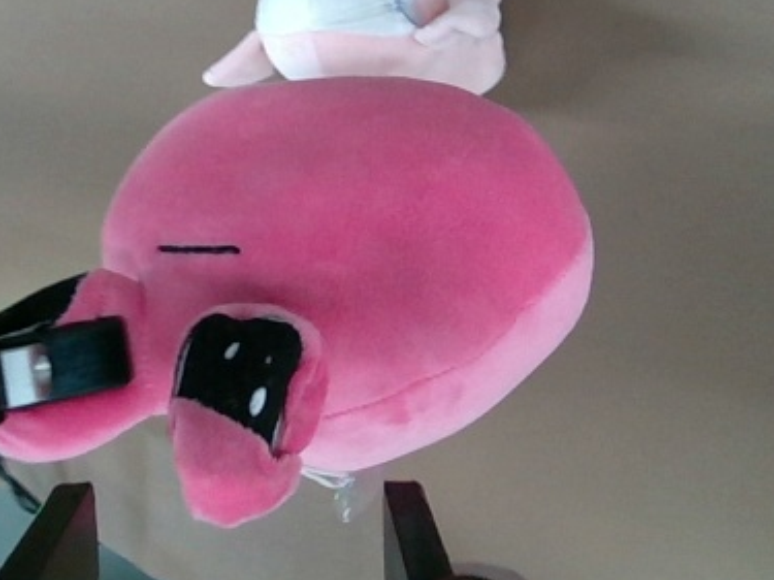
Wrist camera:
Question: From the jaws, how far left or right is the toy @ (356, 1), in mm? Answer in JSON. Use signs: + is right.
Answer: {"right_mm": 46}

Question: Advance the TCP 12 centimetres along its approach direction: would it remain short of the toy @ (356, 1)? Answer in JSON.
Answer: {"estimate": true}

